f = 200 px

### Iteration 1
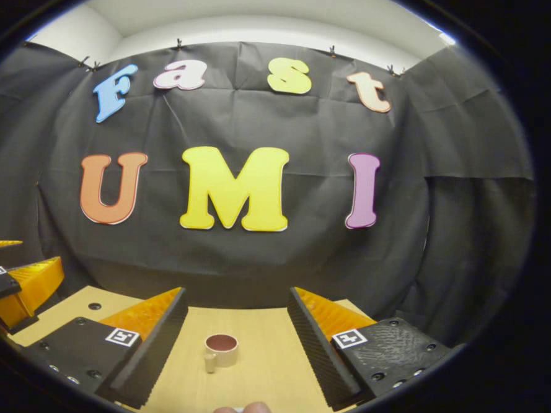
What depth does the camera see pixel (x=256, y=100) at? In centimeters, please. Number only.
65.4
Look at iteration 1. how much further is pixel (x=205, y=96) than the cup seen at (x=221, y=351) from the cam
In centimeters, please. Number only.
31.6

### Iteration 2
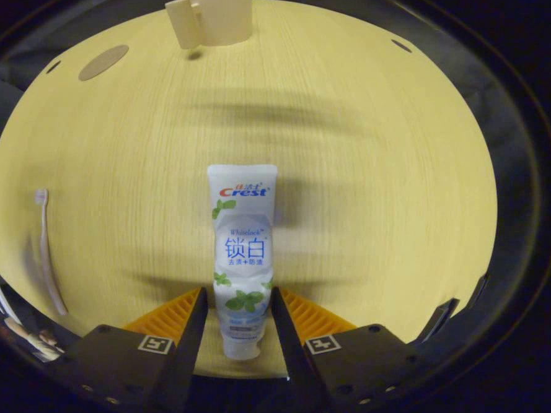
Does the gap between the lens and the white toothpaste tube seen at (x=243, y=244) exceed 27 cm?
No.
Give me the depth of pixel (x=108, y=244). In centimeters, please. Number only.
11.8

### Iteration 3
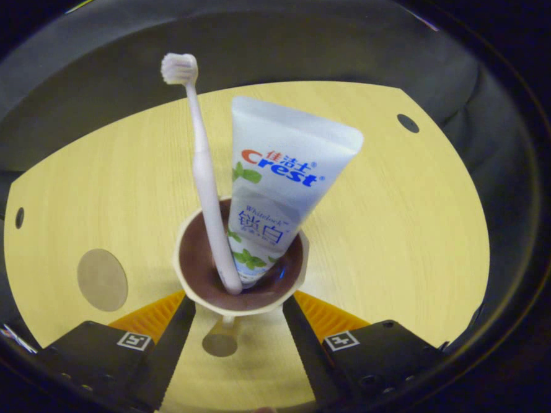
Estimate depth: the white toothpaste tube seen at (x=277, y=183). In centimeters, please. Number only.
7.7
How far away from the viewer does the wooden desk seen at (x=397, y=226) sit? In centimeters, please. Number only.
22.3
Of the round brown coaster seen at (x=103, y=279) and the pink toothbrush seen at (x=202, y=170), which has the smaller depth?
pink toothbrush
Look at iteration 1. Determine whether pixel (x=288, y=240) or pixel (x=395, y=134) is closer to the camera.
pixel (x=288, y=240)
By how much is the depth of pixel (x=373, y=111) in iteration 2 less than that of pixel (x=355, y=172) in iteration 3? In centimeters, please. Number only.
8.4

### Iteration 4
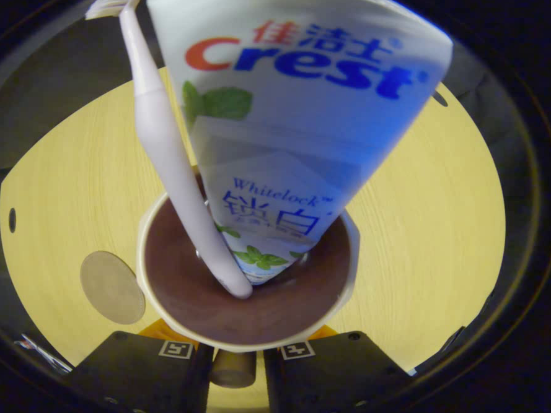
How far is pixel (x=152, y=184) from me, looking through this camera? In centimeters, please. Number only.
15.0
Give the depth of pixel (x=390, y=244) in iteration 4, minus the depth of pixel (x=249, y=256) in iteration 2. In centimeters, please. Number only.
5.4
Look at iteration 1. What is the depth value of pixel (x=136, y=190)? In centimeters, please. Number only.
54.4
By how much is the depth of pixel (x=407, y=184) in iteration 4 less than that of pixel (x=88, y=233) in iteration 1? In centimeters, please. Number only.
30.7
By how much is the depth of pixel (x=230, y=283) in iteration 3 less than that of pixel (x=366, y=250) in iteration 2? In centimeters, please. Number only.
2.8
